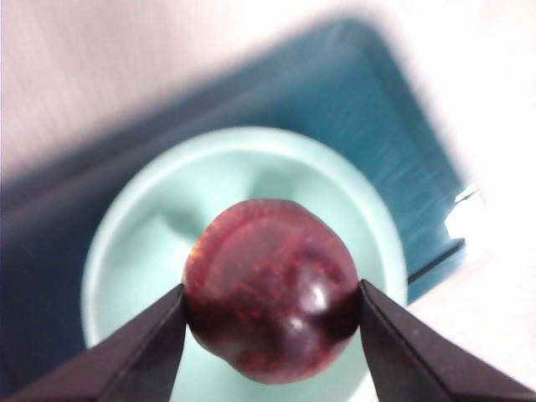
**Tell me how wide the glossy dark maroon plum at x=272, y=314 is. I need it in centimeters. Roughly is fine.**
roughly 5 centimeters

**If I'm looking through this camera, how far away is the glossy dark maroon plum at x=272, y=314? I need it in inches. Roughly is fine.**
Somewhere near 4 inches.

